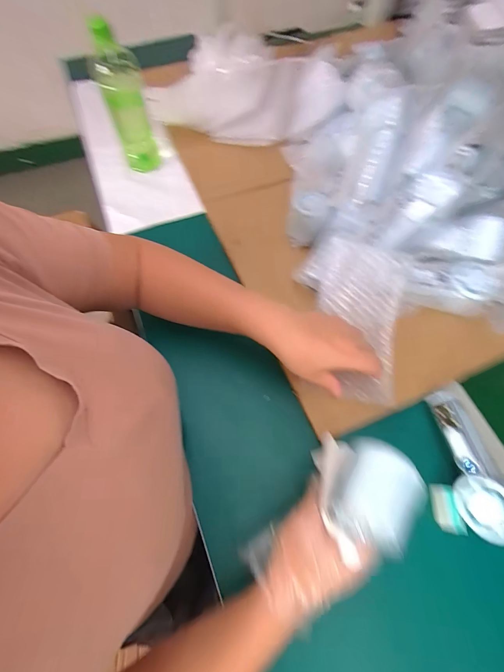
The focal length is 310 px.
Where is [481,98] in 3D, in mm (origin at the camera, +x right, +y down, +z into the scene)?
(324, -335, 438)

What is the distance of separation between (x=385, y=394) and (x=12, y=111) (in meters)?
1.585

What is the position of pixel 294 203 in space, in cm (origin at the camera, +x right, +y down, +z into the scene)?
(6.7, -20.8, 48.8)

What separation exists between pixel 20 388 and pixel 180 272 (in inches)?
8.38

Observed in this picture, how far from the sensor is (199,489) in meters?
0.383

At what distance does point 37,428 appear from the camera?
210mm

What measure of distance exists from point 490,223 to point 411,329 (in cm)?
17.1

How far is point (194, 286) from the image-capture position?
37.0 cm

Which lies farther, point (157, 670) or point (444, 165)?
point (444, 165)

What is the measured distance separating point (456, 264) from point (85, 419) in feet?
1.590

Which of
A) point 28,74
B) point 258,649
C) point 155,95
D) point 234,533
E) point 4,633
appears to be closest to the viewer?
point 4,633

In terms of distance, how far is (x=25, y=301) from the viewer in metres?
0.235

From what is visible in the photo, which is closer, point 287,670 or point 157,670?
point 157,670

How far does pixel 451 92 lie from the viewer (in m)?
0.427

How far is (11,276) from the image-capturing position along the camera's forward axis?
0.765 feet

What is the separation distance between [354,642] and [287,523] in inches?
12.65

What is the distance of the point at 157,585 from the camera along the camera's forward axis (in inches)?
10.36

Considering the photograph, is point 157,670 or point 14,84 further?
point 14,84

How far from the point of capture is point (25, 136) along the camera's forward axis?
122.9cm

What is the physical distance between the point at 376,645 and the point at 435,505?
25.4 centimetres

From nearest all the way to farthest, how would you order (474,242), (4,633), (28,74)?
(4,633), (474,242), (28,74)

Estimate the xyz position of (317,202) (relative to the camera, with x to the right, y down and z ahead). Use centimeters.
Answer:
(10.0, -20.3, 47.1)

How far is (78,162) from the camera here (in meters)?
1.337
